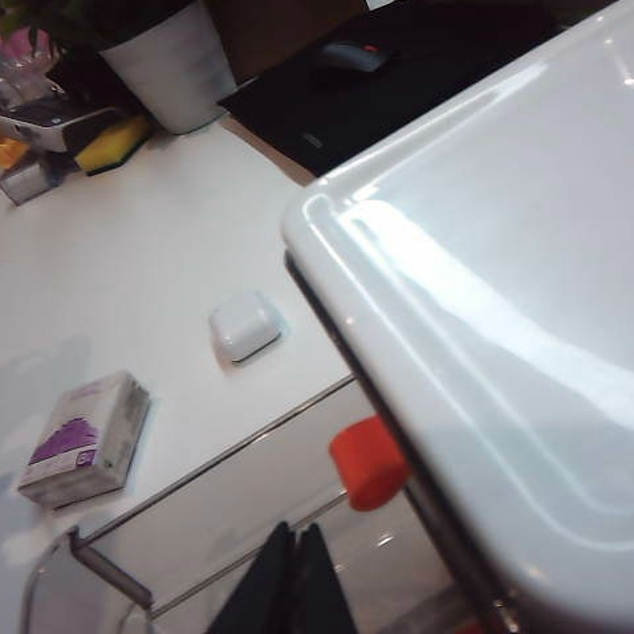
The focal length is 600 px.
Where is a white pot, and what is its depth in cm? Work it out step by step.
Location: (173, 64)
Edges: (138, 96), (221, 49)
Size in the image = sqrt((221 - 138)^2 + (96 - 49)^2) = 95 px
True size ≈ 13.0 cm
Depth = focal length * true size / size in the image = 600 * 13.0 / 95 = 82.1 cm
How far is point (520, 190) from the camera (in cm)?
12.2
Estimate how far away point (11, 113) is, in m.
0.963
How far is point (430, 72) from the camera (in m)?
0.580
